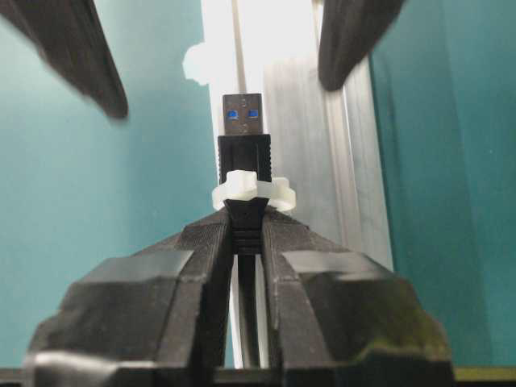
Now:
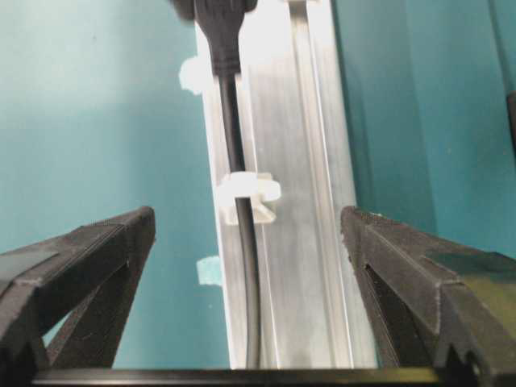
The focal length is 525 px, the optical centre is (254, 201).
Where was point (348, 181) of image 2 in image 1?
[377, 186]
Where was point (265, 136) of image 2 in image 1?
[281, 134]
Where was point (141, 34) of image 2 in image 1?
[141, 18]
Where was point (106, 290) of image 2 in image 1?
on the gripper
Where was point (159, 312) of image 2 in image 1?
hidden
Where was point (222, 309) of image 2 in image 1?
[229, 331]
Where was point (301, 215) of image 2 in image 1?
[322, 226]
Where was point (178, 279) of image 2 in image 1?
hidden
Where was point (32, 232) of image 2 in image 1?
[15, 241]
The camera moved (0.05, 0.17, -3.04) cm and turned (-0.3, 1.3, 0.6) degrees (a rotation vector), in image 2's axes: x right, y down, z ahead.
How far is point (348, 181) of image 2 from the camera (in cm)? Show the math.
Match in image 1: (377, 186)
Lens distortion: small
With the camera's turn undone = (377, 186) rotated by (0.3, -1.3, -0.6) degrees = (364, 182)
Disparity in x = 364 - 348 = 16 px
Pixels from centre = 364 - 254 = 110 px
Depth = (focal length * move right - pixels from centre * move ahead) / disparity = (525 * 0.05 - 110 * (-3.04)) / 16 = (26.25 - (-334.4)) / 16 = 360.65 / 16 = 22.5 cm
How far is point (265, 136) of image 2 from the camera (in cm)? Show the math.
Match in image 1: (281, 134)
Lens distortion: small
With the camera's turn undone = (281, 134) rotated by (0.3, -1.3, -0.6) degrees = (268, 131)
Disparity in y = 131 - 136 = -5 px, too small to triangulate
Depth: about 22.0 cm
